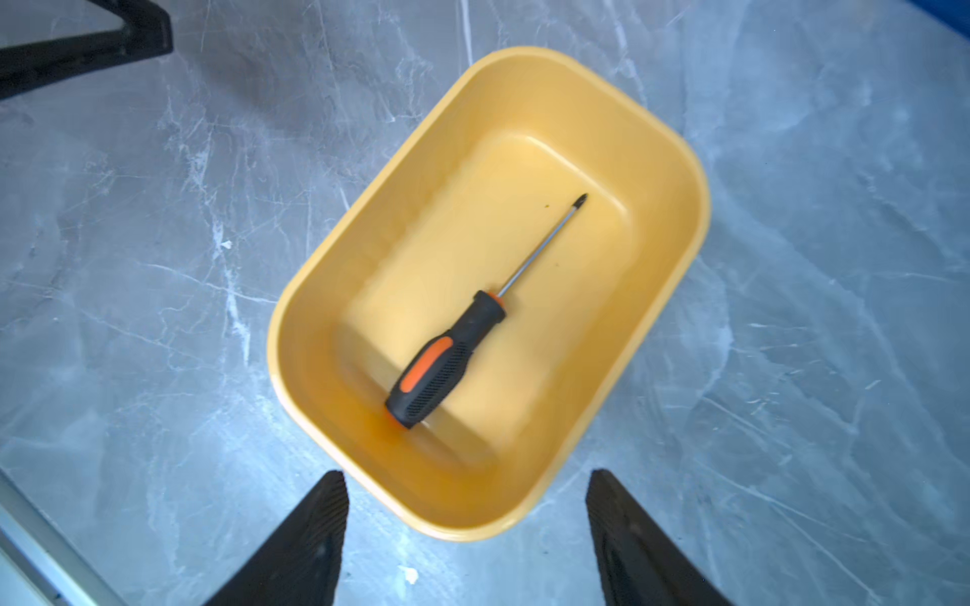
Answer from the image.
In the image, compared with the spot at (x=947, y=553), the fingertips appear higher.
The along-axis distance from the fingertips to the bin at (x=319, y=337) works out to 12.3 cm.
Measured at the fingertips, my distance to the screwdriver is 11.1 cm.
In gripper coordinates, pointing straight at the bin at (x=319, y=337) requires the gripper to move down.
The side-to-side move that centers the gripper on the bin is 9.9 cm left.
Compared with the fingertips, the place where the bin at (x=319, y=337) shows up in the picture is higher.
